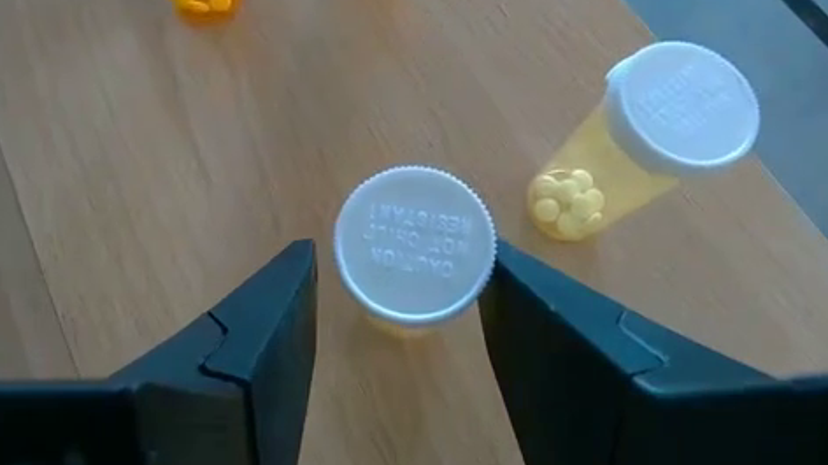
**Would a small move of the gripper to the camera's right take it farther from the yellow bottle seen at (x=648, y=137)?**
no

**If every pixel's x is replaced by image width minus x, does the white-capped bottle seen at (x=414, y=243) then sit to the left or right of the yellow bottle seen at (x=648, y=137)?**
right

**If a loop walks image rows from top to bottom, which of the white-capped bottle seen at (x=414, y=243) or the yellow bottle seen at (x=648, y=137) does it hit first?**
the yellow bottle

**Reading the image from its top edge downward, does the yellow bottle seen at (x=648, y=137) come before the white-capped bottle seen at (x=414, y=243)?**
yes

